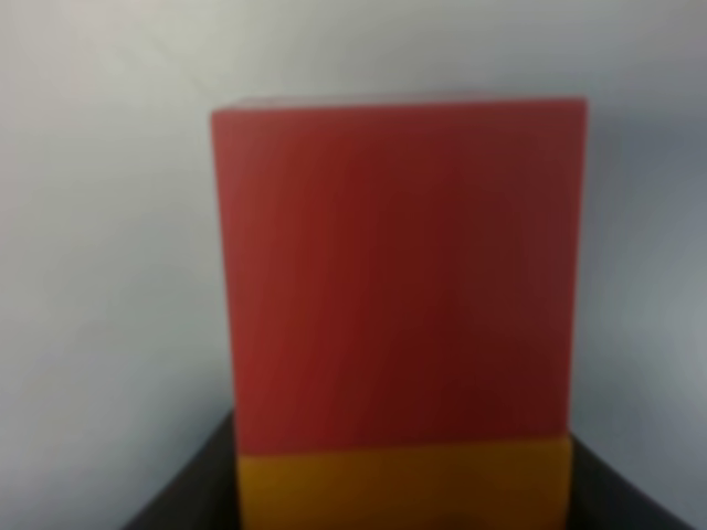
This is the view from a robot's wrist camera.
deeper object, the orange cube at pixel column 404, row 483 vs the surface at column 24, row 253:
The surface at column 24, row 253.
